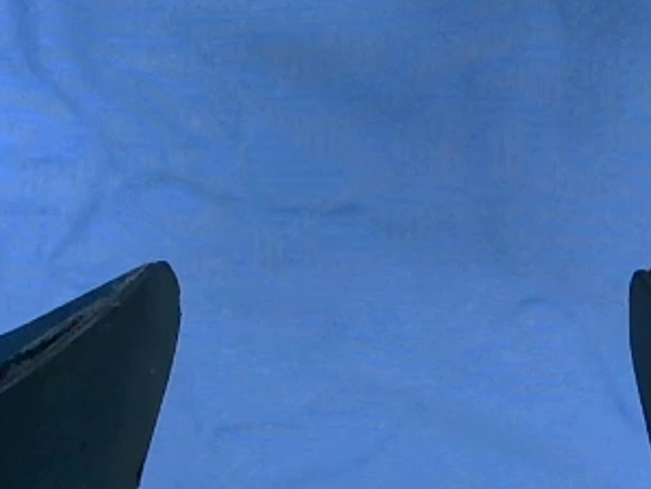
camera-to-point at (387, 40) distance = 22.3 cm
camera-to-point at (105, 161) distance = 24.7 cm
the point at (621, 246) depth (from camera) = 24.6 cm
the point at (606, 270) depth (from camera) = 25.0 cm
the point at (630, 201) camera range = 23.9 cm
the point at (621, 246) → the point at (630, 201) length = 1.5 cm
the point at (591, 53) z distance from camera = 21.9 cm
